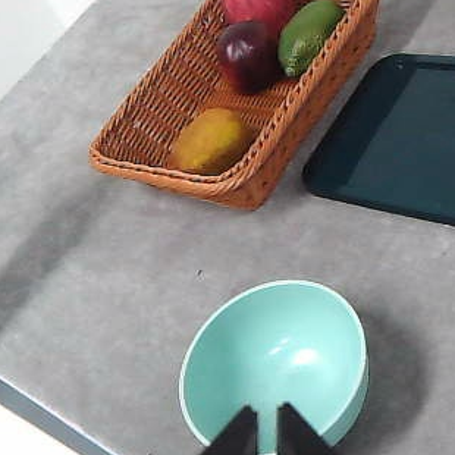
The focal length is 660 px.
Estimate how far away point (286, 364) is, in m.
0.447
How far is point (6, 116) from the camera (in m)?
0.845
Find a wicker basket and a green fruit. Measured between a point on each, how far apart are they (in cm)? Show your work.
Wicker basket: at (182, 85), depth ~ 65.3 cm
Green fruit: at (303, 35), depth ~ 58.1 cm
Difference in the image plane ~ 11.7 cm
Depth difference = 65.3 - 58.1 = 7.2 cm
Distance = sqrt(difference in the image plane**2 + depth difference**2) = sqrt(11.7**2 + 7.2**2) = 13.7 cm
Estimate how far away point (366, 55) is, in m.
0.624
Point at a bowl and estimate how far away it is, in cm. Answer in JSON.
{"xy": [286, 342], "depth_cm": 44.8}
